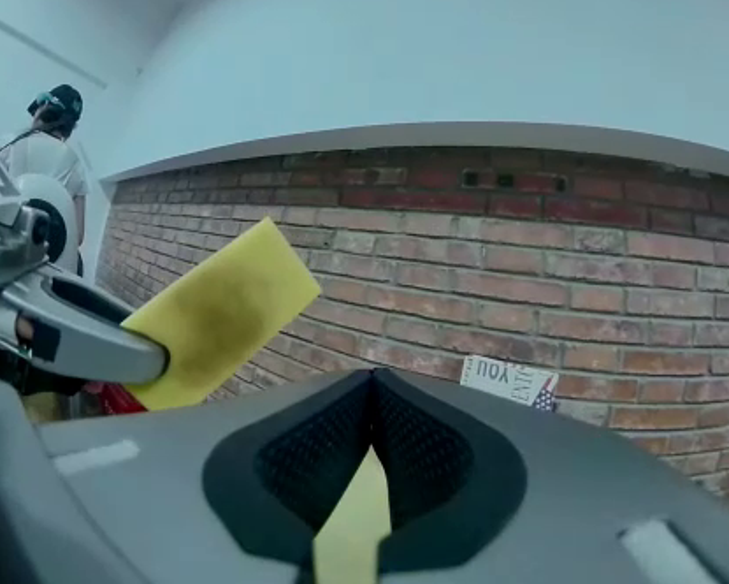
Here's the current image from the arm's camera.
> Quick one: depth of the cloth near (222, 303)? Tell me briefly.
The cloth near (222, 303) sits about 6 inches away.
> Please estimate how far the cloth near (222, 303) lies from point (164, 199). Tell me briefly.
Around 51 inches.
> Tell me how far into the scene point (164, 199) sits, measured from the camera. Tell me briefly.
I'd estimate 41 inches.
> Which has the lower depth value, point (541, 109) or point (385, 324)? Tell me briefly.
Point (541, 109) is the nearer one.
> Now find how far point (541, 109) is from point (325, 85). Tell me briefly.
About 19 inches, straight-line.
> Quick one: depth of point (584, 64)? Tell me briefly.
12 inches from the camera.
